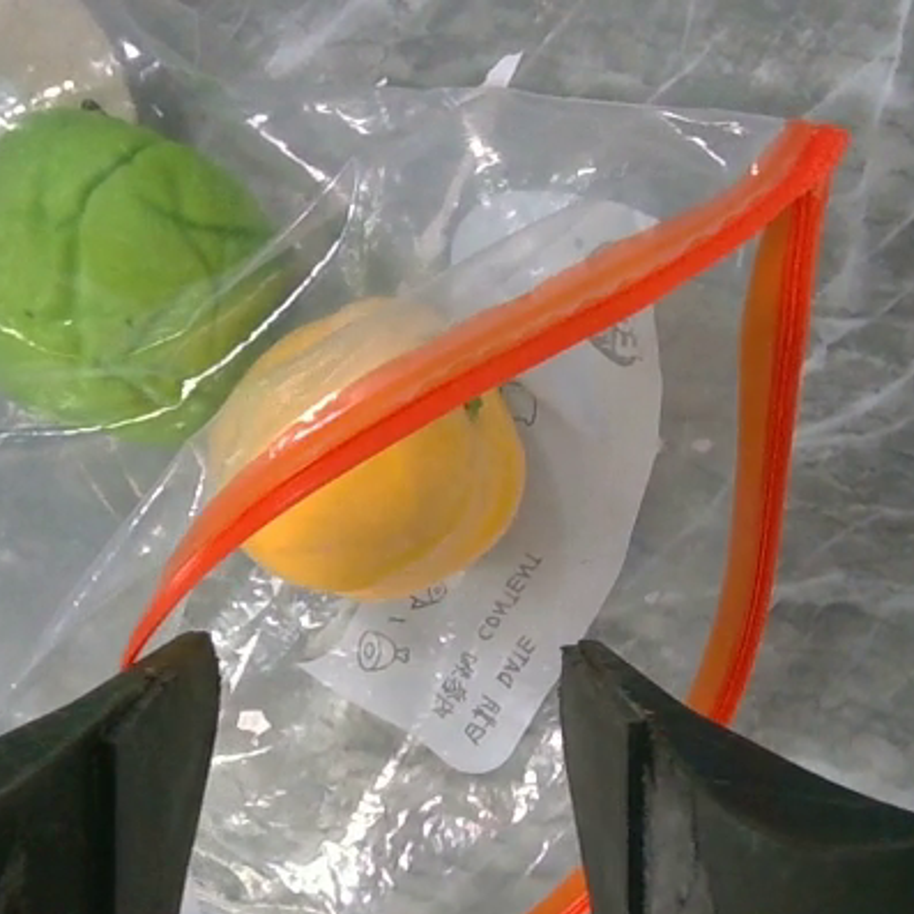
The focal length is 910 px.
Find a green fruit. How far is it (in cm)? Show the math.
Pixel: (111, 242)
Edges: (42, 414), (177, 144)
Span in pixels = √((177 - 42)² + (414 - 144)²) = 302 px
Actual span ≈ 6.6 cm
Depth = focal length × actual span / span in pixels = 910 × 6.6 / 302 = 19.9 cm
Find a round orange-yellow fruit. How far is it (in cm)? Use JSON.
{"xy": [413, 516], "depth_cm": 17.0}
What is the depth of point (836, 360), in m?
0.20
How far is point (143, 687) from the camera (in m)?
0.12
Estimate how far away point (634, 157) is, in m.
0.21
